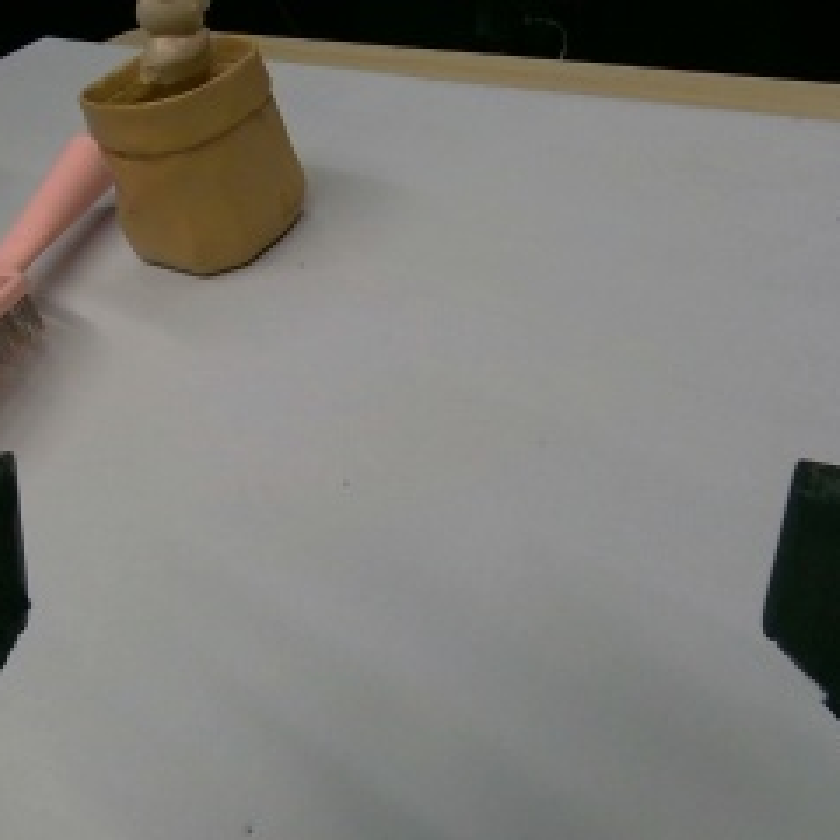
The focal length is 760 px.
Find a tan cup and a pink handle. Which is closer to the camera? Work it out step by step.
Tan cup: at (197, 148), depth: about 29.3 cm
Pink handle: at (78, 180), depth: about 35.9 cm
Compare the depths: 29.3 < 35.9
Answer: tan cup
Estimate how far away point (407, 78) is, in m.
0.463
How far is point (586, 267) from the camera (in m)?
0.292
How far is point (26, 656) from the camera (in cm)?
20.6
